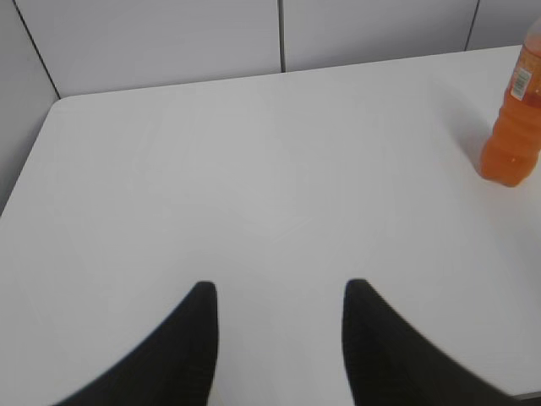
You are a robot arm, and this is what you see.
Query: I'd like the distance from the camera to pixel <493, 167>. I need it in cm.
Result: 50.4 cm
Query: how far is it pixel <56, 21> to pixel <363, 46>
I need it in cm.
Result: 51.1 cm
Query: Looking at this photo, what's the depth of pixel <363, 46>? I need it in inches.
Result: 29.6 in
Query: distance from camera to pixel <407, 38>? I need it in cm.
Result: 75.6 cm
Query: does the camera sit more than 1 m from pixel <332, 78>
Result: Nope
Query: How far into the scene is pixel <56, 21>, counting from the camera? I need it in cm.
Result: 65.3 cm
